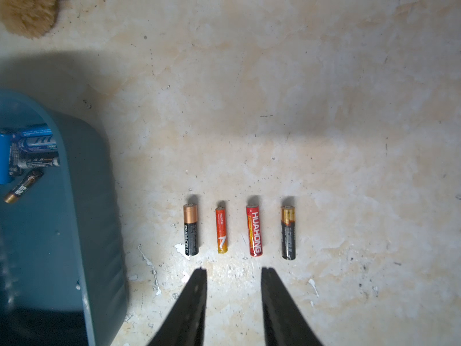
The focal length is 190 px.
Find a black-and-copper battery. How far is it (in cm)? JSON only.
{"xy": [189, 208], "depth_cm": 19.4}
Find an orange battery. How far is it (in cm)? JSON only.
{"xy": [220, 210], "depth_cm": 19.7}
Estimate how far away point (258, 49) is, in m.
0.193
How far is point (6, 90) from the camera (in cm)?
14.0
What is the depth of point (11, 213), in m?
0.212
